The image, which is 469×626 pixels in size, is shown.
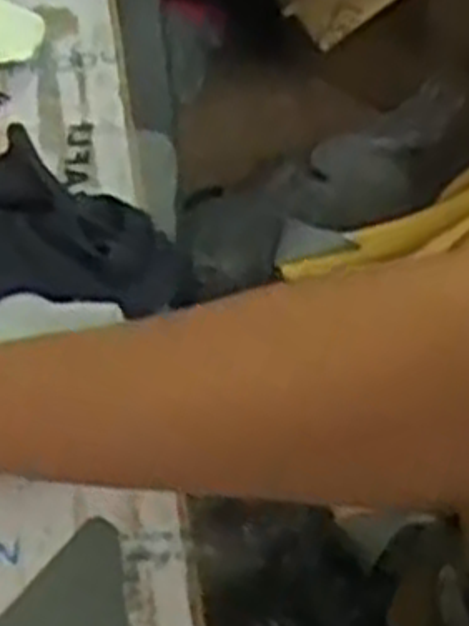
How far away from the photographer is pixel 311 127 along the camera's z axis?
1475 mm

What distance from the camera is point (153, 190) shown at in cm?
60.9

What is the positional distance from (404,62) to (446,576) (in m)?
1.01

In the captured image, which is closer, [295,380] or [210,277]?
[295,380]

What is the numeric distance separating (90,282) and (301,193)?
0.84 m

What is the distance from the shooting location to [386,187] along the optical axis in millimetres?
1355

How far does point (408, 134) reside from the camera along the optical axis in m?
1.32

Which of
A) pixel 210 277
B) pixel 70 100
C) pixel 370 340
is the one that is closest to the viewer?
pixel 370 340

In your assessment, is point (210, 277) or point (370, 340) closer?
point (370, 340)

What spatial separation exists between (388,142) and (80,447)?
1.01 metres

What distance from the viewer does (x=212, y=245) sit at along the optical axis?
4.259 feet

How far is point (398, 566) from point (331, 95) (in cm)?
92.8

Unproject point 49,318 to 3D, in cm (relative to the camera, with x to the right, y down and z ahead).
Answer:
(-7.8, 0.3, 50.6)

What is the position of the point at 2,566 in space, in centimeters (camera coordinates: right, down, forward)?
(-9.2, 10.0, 46.2)

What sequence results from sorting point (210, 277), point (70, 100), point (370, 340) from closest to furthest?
point (370, 340) < point (70, 100) < point (210, 277)

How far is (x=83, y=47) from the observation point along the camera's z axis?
683 mm

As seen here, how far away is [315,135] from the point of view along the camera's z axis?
1.48 metres

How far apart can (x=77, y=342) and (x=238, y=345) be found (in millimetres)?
50

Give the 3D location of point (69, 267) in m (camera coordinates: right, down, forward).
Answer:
(-0.072, -0.019, 0.527)

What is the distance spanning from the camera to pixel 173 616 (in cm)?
44.5

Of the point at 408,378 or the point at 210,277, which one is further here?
the point at 210,277

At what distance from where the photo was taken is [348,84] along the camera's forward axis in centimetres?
158.0

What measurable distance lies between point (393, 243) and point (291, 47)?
2.600ft
